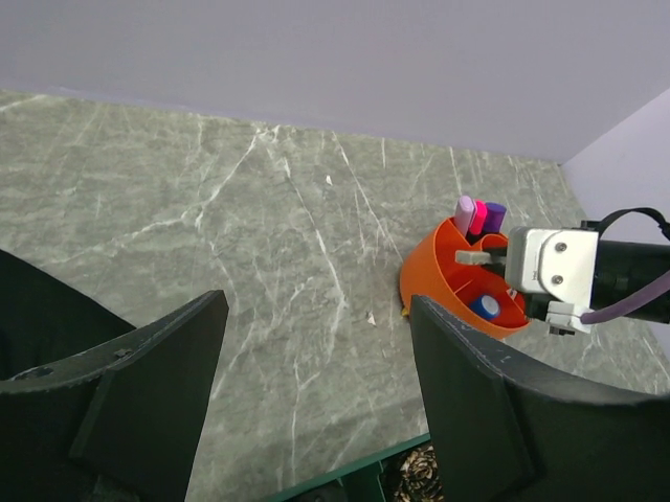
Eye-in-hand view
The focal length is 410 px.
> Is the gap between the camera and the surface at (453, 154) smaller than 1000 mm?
yes
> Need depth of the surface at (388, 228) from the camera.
I'd say 562 mm.
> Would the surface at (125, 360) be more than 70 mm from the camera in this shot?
yes
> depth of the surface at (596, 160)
Maybe 848 mm.
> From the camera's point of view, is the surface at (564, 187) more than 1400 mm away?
no
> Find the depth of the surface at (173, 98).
About 483 mm.
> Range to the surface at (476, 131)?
Roughly 711 mm.
